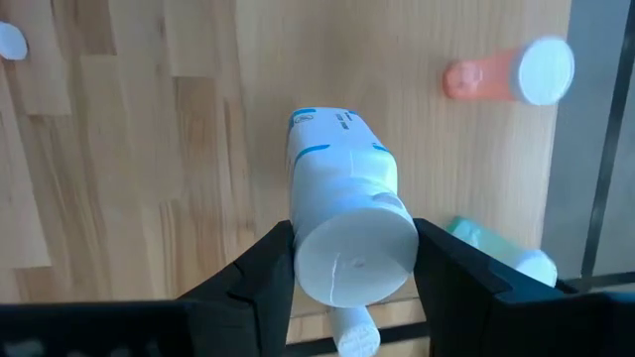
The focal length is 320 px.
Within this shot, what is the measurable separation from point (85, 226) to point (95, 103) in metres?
0.119

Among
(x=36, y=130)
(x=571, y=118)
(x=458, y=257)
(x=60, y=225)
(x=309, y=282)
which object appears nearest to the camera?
(x=458, y=257)

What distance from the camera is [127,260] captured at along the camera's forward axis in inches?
12.81

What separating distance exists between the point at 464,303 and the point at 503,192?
6.69 inches

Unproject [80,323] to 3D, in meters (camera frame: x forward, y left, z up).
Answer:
(0.035, 0.027, -0.016)

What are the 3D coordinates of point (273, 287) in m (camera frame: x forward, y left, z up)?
(0.074, 0.012, -0.025)

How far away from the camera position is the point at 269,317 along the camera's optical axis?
2.81 inches

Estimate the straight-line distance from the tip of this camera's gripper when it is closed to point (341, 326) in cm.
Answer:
4.8

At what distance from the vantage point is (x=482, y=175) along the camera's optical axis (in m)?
0.206

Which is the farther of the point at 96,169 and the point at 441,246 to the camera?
the point at 96,169

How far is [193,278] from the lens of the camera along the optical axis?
344mm

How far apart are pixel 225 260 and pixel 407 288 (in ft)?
0.690

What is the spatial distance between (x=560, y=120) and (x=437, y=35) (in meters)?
1.531

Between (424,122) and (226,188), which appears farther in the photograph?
(226,188)

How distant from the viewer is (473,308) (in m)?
0.065

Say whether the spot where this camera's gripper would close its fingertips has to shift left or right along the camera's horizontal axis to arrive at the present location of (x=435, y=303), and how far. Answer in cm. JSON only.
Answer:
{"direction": "right", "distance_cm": 1.8}

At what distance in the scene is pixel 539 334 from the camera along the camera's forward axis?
49 millimetres

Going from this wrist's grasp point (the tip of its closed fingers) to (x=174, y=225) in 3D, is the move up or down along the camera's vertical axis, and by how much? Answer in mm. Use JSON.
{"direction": "down", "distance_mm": 28}

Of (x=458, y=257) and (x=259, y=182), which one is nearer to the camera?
(x=458, y=257)

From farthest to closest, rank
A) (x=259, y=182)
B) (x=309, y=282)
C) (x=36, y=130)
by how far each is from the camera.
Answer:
(x=36, y=130) > (x=259, y=182) > (x=309, y=282)

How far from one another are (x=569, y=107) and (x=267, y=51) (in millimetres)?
1628

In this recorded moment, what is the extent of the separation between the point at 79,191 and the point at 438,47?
0.331m

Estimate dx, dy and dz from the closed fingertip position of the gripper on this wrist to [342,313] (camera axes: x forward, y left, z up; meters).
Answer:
(0.030, 0.003, -0.040)

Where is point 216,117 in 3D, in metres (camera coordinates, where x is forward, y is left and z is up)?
(0.310, 0.104, 0.060)

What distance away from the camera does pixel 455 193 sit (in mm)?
206

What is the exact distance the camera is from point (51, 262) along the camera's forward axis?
12.23 inches

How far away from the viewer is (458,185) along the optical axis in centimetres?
20.5
